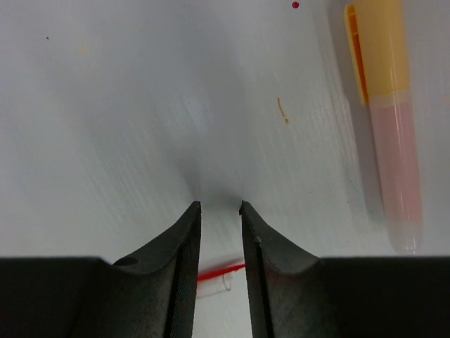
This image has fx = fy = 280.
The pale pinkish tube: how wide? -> 0.7 inches
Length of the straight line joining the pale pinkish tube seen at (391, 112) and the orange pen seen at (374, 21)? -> 1.4 inches
